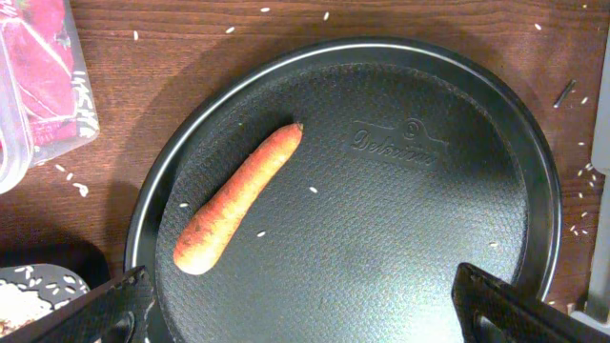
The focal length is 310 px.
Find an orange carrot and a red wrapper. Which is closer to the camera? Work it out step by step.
Orange carrot: pixel (238, 194), depth ≈ 21.8 cm
Red wrapper: pixel (39, 77), depth ≈ 18.7 cm
Compare the depths: 18.7 < 21.8
Closer: red wrapper
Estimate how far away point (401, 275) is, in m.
0.277
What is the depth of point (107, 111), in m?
0.209
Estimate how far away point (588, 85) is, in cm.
27.3
